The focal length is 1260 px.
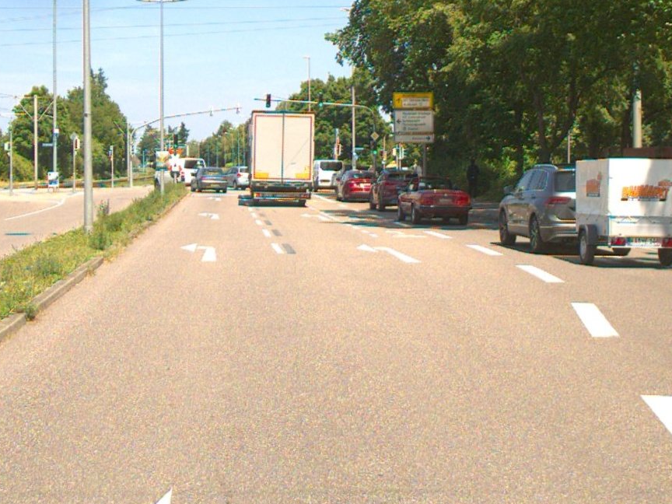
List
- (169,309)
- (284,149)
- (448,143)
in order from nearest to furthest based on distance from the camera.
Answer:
(169,309)
(284,149)
(448,143)

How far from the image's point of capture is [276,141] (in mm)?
50913

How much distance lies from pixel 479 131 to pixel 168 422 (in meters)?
57.4

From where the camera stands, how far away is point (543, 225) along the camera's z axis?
23.6 metres

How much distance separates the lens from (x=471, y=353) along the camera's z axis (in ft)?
34.5

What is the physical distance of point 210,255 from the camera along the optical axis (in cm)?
2205

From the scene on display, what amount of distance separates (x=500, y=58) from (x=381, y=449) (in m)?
47.5

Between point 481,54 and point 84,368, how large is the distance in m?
46.3

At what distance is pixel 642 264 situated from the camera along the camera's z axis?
21191 millimetres

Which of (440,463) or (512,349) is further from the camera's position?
(512,349)

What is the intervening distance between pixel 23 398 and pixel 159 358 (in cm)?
176

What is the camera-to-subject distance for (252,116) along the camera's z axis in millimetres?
50621

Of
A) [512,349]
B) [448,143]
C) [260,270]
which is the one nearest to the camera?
[512,349]

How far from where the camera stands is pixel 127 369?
9570mm

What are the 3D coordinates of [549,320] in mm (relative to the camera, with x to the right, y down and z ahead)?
(2165, 650, 13000)

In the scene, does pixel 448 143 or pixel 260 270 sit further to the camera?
pixel 448 143

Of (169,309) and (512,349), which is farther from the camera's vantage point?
(169,309)

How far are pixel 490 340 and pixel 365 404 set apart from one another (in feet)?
11.3

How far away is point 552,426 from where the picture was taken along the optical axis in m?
7.71

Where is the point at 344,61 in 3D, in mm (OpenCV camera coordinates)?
(436, -9989, 68827)

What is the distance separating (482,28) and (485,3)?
1064 millimetres

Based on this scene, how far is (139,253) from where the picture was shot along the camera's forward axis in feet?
73.3

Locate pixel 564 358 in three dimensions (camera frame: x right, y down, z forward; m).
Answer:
(1.84, 0.81, 10.34)
